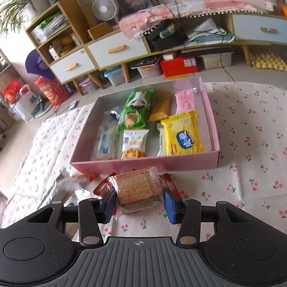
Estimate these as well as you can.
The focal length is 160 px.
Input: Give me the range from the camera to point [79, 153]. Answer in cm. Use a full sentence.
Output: Point [79, 153] has a depth from the camera of 30.7cm.
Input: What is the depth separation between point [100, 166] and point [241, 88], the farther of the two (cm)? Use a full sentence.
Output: The depth offset of point [241, 88] relative to point [100, 166] is 5.2cm.
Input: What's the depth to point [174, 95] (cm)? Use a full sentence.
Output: The image puts point [174, 95] at a depth of 35.8cm.
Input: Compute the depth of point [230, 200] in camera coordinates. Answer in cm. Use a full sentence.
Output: The camera sees point [230, 200] at a depth of 19.8cm.
